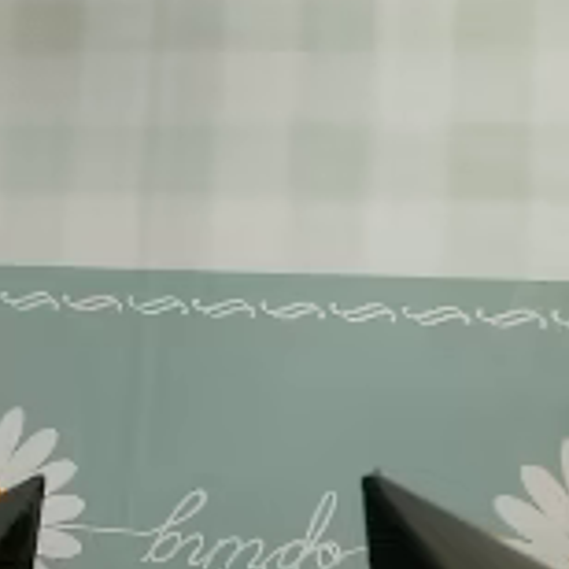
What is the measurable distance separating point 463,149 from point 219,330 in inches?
6.12

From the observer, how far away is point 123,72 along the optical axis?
47.2 centimetres

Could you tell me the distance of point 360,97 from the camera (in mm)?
459

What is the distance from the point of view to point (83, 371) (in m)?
0.441

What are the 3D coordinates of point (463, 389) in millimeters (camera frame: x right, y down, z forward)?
(87, 52, 424)

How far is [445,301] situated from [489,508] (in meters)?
0.103

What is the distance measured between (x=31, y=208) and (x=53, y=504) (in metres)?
0.161

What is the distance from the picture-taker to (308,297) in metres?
0.441

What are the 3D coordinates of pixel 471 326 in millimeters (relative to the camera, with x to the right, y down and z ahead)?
(92, 21, 431)

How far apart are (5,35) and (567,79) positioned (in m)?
0.305

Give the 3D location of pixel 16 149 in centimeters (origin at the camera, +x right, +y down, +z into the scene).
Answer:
(-15.0, -7.6, 46.7)

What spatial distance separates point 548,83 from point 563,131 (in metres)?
0.026

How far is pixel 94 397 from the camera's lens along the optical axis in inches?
17.26

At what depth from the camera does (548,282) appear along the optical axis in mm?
433

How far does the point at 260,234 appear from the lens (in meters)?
0.449

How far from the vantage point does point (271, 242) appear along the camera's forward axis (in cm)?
44.8

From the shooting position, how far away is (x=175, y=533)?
16.61 inches

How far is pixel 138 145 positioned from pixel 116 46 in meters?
0.060
